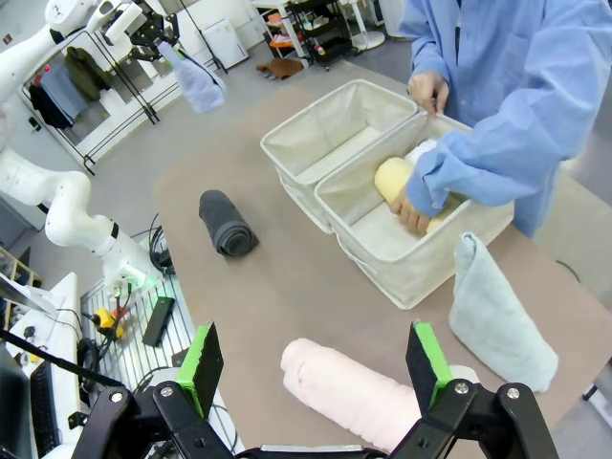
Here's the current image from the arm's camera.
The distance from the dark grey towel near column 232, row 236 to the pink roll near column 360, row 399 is 0.41 meters.
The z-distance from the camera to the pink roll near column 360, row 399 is 0.42 meters.
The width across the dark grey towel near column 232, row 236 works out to 0.08 meters.
